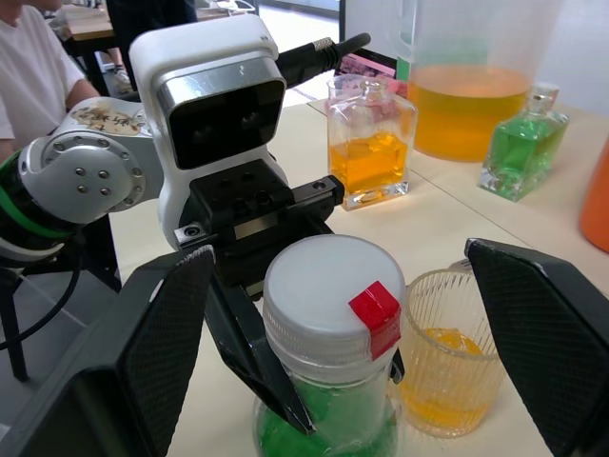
distance from camera to the spot at (456, 388)? Tell me briefly.
=> It's about 8.3 inches away.
So which is further, the spot at (480, 398) or the spot at (289, 221)? Tell me briefly.
=> The spot at (480, 398) is the more distant one.
The spot at (132, 122) or the spot at (479, 19), which one's closer? Tell me briefly.
=> The spot at (132, 122), I think.
If I'm looking through this camera, how far away is the spot at (236, 250)? Tell me briefly.
=> Somewhere near 5.8 inches.
Where along the depth axis is the spot at (235, 41), counting from the camera? Tell me briefly.
=> Maybe 4.6 inches.
